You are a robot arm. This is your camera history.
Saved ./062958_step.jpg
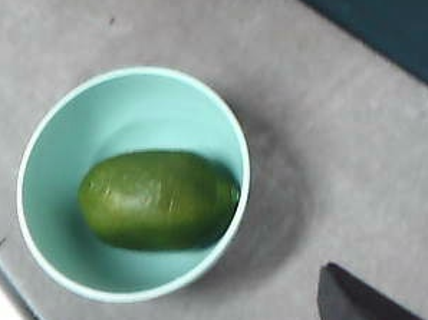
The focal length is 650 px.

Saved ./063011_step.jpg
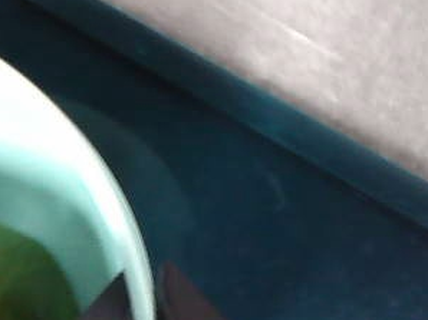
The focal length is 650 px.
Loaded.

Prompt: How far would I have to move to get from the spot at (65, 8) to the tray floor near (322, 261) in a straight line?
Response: 93 millimetres

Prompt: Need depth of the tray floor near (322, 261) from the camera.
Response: 165 millimetres

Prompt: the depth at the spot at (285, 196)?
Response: 166 millimetres

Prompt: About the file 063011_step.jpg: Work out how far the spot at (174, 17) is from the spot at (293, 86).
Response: 36 millimetres

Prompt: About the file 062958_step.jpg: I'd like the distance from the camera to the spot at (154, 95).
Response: 354 millimetres

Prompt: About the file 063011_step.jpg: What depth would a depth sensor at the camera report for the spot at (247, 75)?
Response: 168 millimetres

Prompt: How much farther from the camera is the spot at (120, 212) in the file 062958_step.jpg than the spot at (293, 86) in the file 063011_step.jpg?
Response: 152 millimetres

